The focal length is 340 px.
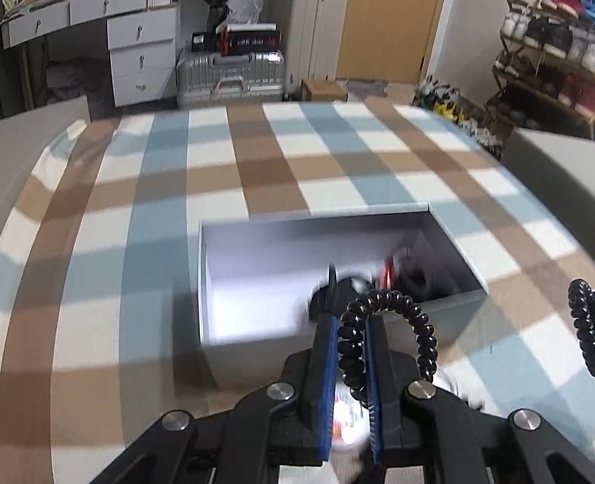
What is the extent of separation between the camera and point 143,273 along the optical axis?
0.906ft

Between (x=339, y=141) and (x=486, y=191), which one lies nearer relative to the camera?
(x=486, y=191)

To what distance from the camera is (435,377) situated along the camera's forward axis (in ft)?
0.697

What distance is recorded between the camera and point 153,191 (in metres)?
0.363

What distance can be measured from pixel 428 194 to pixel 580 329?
303 millimetres

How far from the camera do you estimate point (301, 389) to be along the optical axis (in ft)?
0.265

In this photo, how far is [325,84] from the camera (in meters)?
1.519

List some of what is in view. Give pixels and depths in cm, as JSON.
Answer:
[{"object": "open grey box", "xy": [294, 263], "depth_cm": 27.2}, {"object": "checked cover", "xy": [294, 175], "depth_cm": 39.9}]

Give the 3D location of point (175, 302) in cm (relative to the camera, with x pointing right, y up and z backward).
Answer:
(-9.9, -4.8, -25.7)

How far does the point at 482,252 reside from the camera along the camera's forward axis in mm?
317

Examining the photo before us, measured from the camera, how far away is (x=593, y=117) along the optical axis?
0.930 meters

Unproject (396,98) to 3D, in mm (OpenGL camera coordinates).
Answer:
(600, 911, -1948)

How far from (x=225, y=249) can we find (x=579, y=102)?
1.530 metres

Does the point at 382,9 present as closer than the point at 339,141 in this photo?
No

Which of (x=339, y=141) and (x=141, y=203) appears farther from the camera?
(x=339, y=141)

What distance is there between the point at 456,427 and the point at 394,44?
2509 millimetres

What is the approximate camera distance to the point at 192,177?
38.7 cm

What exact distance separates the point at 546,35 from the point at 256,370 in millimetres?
1648
